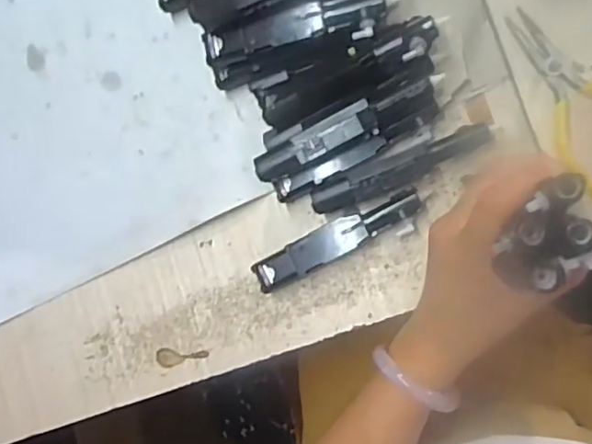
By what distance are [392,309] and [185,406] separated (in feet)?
2.292

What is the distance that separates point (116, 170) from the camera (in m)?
0.444

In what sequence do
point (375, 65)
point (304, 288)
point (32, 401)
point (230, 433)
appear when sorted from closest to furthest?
point (375, 65) → point (304, 288) → point (32, 401) → point (230, 433)

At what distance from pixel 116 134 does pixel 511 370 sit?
1.148 feet

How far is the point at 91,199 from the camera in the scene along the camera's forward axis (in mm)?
452

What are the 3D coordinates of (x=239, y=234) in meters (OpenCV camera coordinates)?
(-0.039, 0.010, 0.418)

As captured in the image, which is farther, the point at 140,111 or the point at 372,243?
the point at 140,111

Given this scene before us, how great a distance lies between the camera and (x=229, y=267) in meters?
0.418

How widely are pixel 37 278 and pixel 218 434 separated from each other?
2.120 ft

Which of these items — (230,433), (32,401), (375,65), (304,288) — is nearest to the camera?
(375,65)

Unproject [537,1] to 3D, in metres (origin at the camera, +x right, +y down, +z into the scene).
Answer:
(0.153, -0.139, 0.361)

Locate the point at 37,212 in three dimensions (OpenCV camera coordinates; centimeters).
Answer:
(-19.6, -0.6, 46.2)

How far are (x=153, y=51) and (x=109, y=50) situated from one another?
0.034m

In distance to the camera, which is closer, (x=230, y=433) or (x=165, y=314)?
(x=165, y=314)

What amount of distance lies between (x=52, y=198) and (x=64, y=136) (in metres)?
0.048

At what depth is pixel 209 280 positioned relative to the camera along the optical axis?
42.0 centimetres

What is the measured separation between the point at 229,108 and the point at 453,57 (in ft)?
0.522

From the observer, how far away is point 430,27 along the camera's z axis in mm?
348

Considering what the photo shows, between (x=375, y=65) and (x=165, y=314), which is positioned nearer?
(x=375, y=65)

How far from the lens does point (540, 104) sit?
360 mm

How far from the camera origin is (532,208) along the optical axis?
0.269 meters

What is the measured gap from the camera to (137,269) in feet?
1.424

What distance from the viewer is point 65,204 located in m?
0.457
